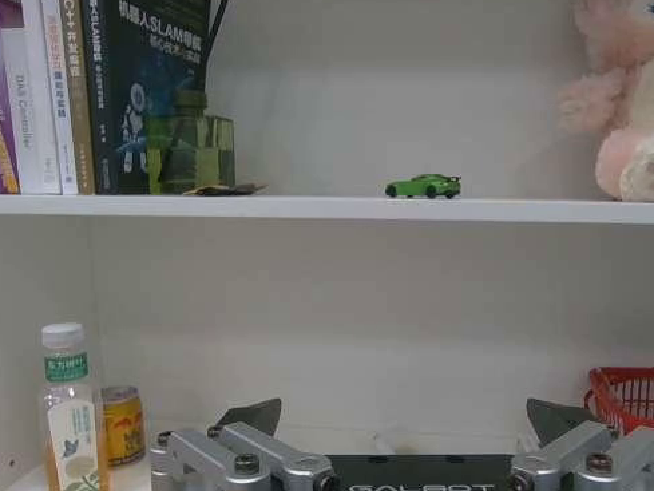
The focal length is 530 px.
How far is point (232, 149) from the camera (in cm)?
62.9
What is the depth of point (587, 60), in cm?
65.9
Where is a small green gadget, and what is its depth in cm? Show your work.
Location: (423, 187)
Endpoints: (385, 186), (460, 186)
Apparent span = 460 - 385 = 75 px
Real span ~ 8.0 cm
Depth = focal length * real span / apparent span = 530 * 8.0 / 75 = 56.5 cm
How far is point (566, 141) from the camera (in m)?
0.680
